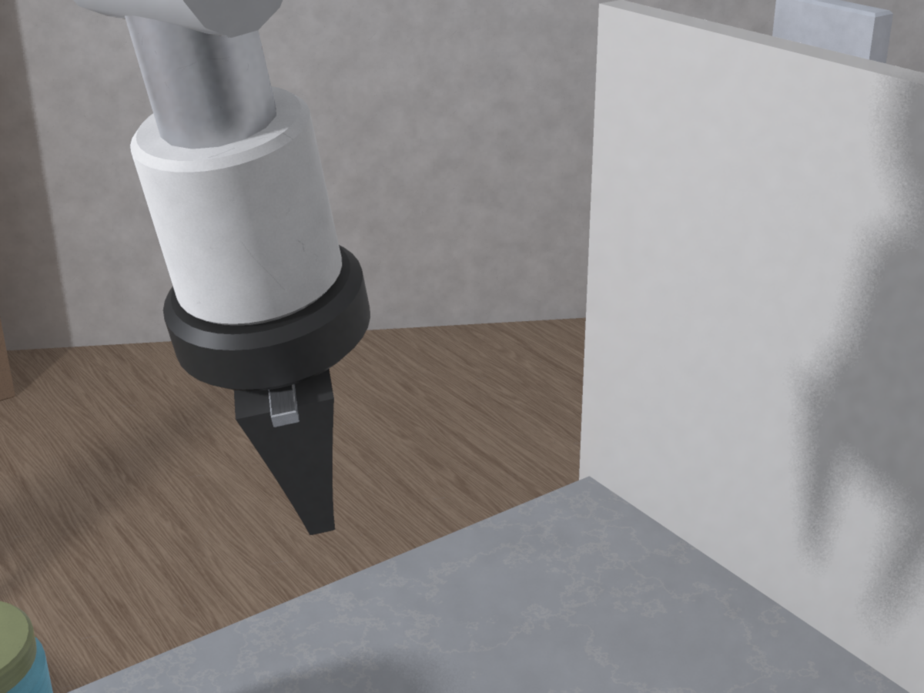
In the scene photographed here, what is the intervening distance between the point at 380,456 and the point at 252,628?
1589mm

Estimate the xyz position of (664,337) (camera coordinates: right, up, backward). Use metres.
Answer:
(0.140, 0.006, -0.864)

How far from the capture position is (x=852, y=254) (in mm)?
711

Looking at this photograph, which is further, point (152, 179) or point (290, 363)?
point (290, 363)

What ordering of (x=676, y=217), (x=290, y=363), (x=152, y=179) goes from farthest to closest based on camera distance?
(x=676, y=217)
(x=290, y=363)
(x=152, y=179)

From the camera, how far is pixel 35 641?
636 millimetres

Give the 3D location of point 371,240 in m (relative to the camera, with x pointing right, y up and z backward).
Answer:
(-0.203, 0.238, -2.810)

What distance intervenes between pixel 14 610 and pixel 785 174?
1.608 ft

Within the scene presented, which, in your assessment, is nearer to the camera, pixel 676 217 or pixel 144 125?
pixel 144 125

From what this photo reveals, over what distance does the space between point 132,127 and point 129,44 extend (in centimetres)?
17.5

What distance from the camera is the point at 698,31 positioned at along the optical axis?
0.762m

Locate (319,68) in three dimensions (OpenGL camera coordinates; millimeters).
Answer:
(-298, 583, -2624)

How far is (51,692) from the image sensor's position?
64.6 centimetres

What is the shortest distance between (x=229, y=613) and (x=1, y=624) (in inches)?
55.06

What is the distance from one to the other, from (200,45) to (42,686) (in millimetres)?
355

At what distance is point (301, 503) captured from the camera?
0.555m

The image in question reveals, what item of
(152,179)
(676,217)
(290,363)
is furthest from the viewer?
(676,217)

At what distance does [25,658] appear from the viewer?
2.018 feet

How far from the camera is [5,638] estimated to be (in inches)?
24.45

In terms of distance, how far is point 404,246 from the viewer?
2.825 m

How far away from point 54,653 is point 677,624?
1.360 meters

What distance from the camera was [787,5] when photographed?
5.422 ft
